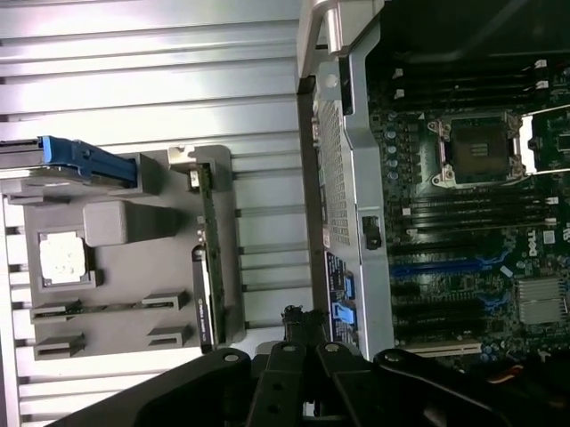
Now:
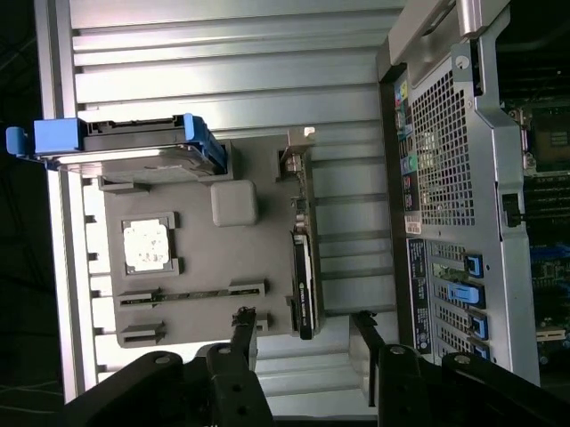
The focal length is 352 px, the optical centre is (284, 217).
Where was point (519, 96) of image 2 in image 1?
[437, 107]
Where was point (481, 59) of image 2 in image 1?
[351, 77]
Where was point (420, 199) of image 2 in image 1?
[328, 213]
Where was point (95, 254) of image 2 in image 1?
[19, 266]
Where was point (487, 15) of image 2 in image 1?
[348, 36]
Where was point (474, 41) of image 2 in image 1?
[344, 59]
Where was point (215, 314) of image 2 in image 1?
[132, 326]
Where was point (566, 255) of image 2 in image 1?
[484, 268]
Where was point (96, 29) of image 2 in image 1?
[16, 39]
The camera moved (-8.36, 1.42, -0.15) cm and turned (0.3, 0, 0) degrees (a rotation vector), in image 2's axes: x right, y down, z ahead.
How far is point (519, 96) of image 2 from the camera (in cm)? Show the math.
Same point in image 1: (437, 107)
Lens distortion: small
With the camera's turn undone = (437, 107) rotated by (-0.3, 0, 0) degrees = (437, 109)
Parallax in x = 437 - 519 = -82 px
Pixels from centre = 437 - 284 = 153 px
Depth = (focal length * move right - pixels from centre * move ahead) / parallax = (352 * (-8.36) - 153 * (-0.15)) / (-82) = (-2942.72 - (-22.95)) / (-82) = -2919.77 / (-82) = 35.6 cm
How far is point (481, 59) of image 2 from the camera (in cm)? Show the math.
Same point in image 1: (351, 77)
Lens distortion: small
With the camera's turn undone = (351, 77) rotated by (-0.3, 0, 0) degrees = (351, 79)
Parallax in x = 351 - 481 = -130 px
Pixels from centre = 351 - 284 = 67 px
Depth = (focal length * move right - pixels from centre * move ahead) / parallax = (352 * (-8.36) - 67 * (-0.15)) / (-130) = (-2942.72 - (-10.05)) / (-130) = -2932.67 / (-130) = 22.6 cm
